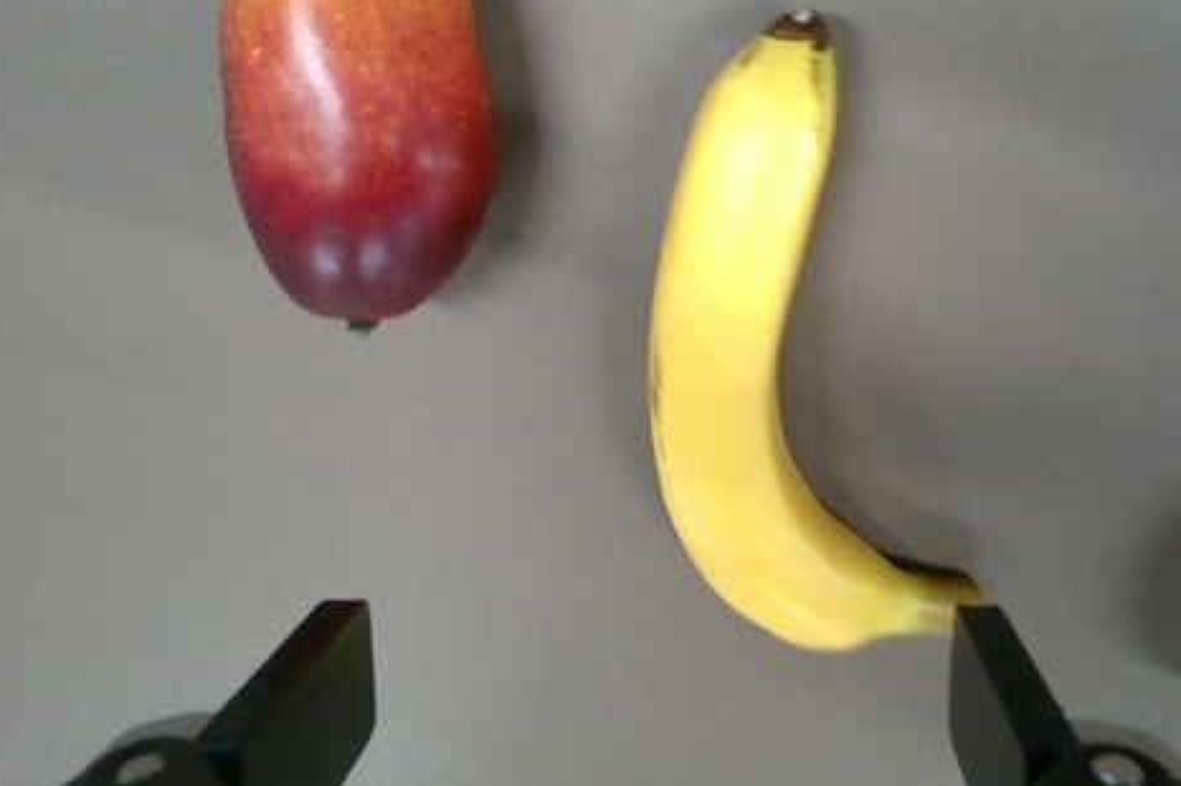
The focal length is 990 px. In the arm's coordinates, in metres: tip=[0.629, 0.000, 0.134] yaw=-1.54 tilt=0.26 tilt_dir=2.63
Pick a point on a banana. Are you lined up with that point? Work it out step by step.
Banana: pixel (728, 348)
Spot straight below the gripper: (734, 404)
Error right in the image ≈ -0.001 m
Error up in the image ≈ 0.016 m
Image right, in the arm's axes = (cos(yaw), sin(yaw)) = (cos(-1.54), sin(-1.54)) = (0.031, -1.000)
Image up, in the arm's axes = (-sin(yaw), cos(yaw)) = (1.000, 0.031)
Move = error right * image right + error up * image up = -0.001 * (0.031, -1.000) + 0.016 * (1.000, 0.031) = (0.016, 0.001) m
Target = tip + move = (0.629, 0.000) + (0.016, 0.001) = (0.645, 0.001) m
Length of the move = sqrt(0.016^2 + 0.001^2) = 0.016 m
Lined up (within 0.02 m)? 0.016 < 0.02, so yes
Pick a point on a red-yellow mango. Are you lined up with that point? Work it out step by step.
Red-yellow mango: pixel (358, 84)
Spot straight below the gripper: (734, 404)
Error right in the image ≈ -0.084 m
Error up in the image ≈ 0.086 m
Image right, in the arm's axes = (cos(yaw), sin(yaw)) = (cos(-1.54), sin(-1.54)) = (0.031, -1.000)
Image up, in the arm's axes = (-sin(yaw), cos(yaw)) = (1.000, 0.031)
Move = error right * image right + error up * image up = -0.084 * (0.031, -1.000) + 0.086 * (1.000, 0.031) = (0.083, 0.087) m
Target = tip + move = (0.629, 0.000) + (0.083, 0.087) = (0.712, 0.087) m
Length of the move = sqrt(0.083^2 + 0.087^2) = 0.120 m
Lined up (within 0.02 m)? 0.120 >= 0.02, so no
